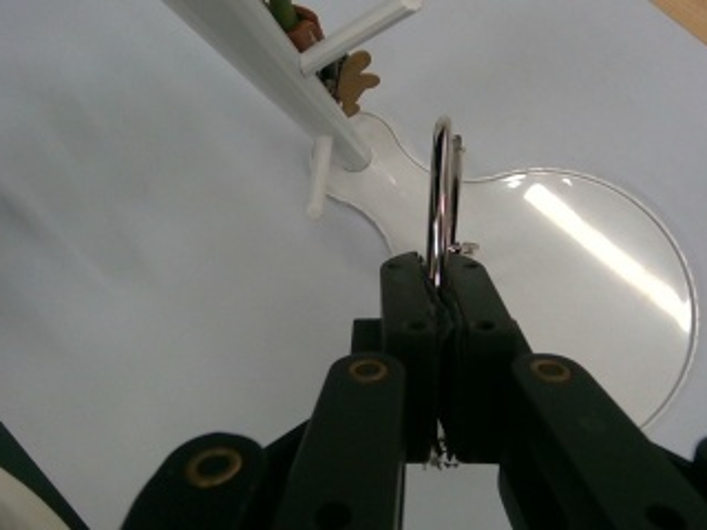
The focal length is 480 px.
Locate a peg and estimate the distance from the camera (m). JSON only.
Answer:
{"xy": [365, 29], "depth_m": 0.146}

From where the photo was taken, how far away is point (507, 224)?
275 millimetres

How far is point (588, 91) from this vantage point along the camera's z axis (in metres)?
0.275

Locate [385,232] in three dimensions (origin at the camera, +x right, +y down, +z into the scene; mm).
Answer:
(20, -19, 292)

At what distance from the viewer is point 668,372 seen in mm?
251

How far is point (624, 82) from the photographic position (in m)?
0.270

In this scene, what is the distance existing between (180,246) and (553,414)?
31.5cm

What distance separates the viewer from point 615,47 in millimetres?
271

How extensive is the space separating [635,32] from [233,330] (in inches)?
12.23

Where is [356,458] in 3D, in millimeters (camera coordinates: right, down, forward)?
(0, 22, 55)

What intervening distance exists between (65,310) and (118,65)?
7.09 inches

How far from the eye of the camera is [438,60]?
29.7cm

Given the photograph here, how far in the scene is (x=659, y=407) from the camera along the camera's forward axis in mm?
253

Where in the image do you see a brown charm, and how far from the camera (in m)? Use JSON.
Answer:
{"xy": [350, 76], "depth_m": 0.245}

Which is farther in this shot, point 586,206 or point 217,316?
point 217,316

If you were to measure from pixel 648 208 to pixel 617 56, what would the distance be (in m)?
0.094

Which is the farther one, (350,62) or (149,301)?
(149,301)

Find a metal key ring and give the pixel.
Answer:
(440, 188)

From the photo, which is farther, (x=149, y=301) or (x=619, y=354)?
(x=149, y=301)

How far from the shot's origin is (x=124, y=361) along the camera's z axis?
348 millimetres
